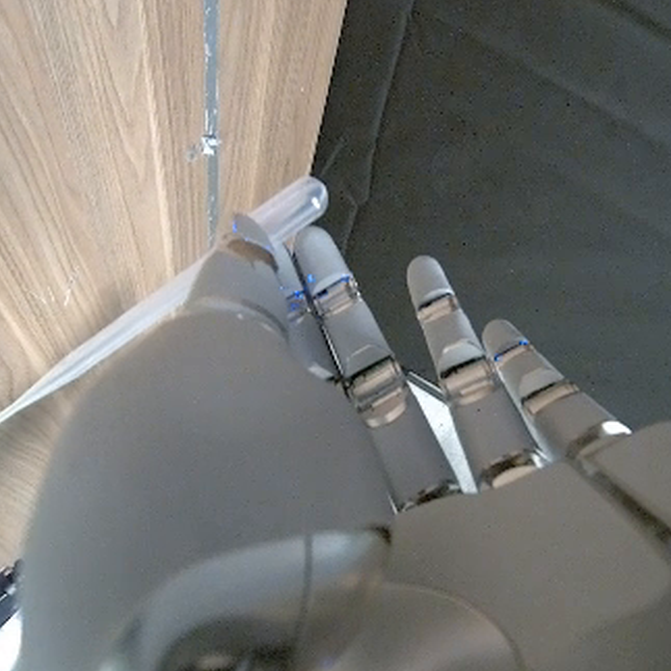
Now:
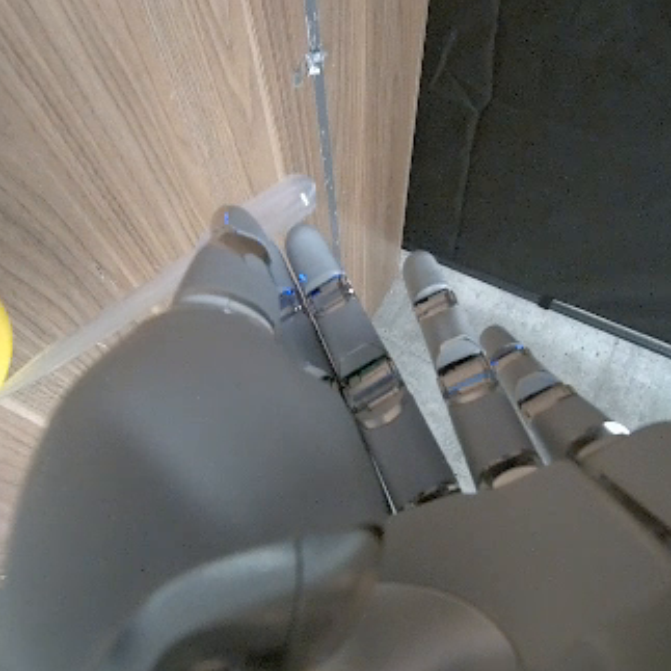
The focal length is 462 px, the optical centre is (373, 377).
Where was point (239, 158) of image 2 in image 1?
[126, 209]
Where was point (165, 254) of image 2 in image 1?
[35, 279]
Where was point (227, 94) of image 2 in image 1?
[122, 159]
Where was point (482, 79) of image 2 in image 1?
[362, 183]
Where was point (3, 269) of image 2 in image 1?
out of view
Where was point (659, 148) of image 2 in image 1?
[487, 270]
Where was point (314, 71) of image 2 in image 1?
[208, 151]
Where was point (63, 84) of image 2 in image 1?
out of view
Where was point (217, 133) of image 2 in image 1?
[107, 187]
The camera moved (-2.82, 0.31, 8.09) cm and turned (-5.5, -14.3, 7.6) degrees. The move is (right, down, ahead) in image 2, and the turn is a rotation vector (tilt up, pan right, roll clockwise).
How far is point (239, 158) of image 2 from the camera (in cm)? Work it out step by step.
In image 1: (126, 209)
Lens distortion: small, but non-square pixels can throw off triangulation
Estimated depth ~ 38.1 cm
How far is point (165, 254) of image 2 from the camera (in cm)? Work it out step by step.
In image 1: (35, 279)
Lens distortion: small, but non-square pixels can throw off triangulation
Estimated depth ~ 34.9 cm
